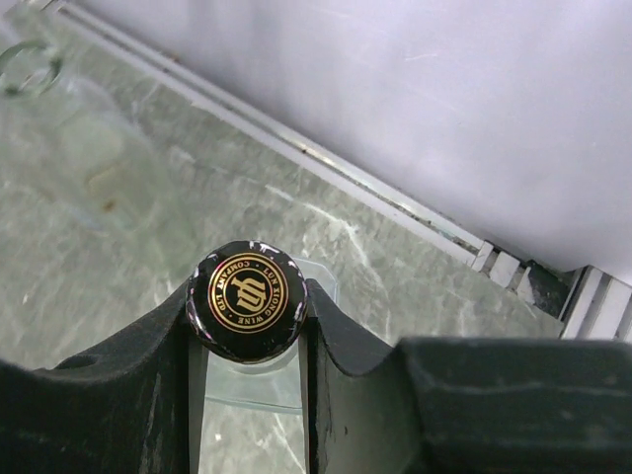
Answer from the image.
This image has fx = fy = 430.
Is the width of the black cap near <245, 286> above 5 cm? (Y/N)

N

